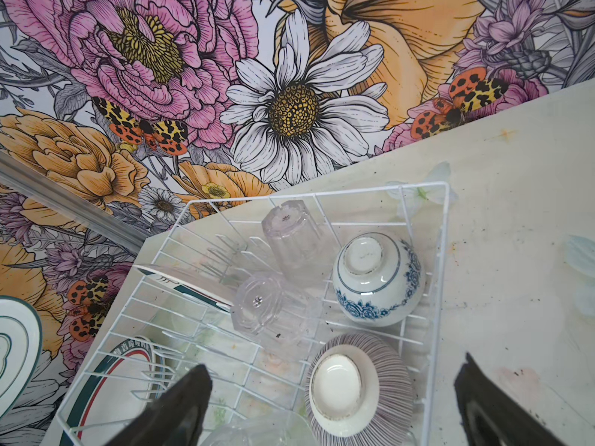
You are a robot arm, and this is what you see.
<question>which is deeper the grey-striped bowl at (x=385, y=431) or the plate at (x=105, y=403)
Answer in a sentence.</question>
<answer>Comparing the plate at (x=105, y=403) and the grey-striped bowl at (x=385, y=431), the more distant object is the plate.</answer>
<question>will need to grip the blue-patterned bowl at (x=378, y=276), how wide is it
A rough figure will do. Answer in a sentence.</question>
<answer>Width-wise, the blue-patterned bowl at (x=378, y=276) comes in at 10 centimeters.</answer>
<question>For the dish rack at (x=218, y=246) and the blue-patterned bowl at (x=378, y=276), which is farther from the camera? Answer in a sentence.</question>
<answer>Between the dish rack at (x=218, y=246) and the blue-patterned bowl at (x=378, y=276), the more distant from the lens is the dish rack.</answer>
